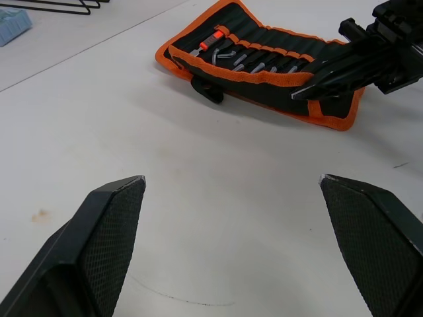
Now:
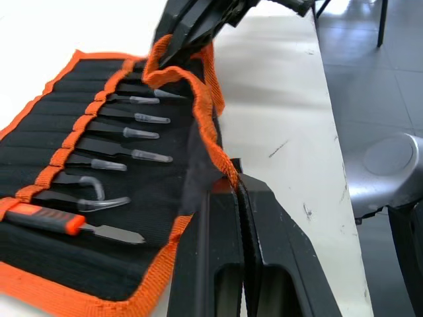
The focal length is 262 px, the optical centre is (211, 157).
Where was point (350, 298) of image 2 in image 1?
out of view
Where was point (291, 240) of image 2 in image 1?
on the gripper
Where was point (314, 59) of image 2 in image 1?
out of view
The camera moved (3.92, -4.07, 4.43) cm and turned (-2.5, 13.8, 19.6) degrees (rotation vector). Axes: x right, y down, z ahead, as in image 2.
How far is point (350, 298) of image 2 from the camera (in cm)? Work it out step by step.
Same point in image 1: out of view, so can't triangulate
Estimated depth ≈ 12.1 cm
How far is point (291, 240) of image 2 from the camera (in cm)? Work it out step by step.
Same point in image 1: it moves with the camera, so can't triangulate
Estimated depth ≈ 6.3 cm
